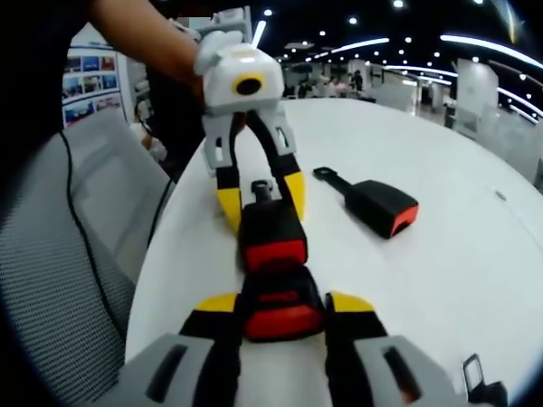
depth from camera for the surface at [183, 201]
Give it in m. ~0.252 m
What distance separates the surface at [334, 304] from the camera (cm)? ~8.8 cm
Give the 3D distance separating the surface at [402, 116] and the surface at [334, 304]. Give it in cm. ~104.8 cm
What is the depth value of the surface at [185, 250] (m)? ~0.174 m
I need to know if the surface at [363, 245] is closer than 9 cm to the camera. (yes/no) no
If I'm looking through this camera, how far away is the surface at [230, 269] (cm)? ~15.3 cm
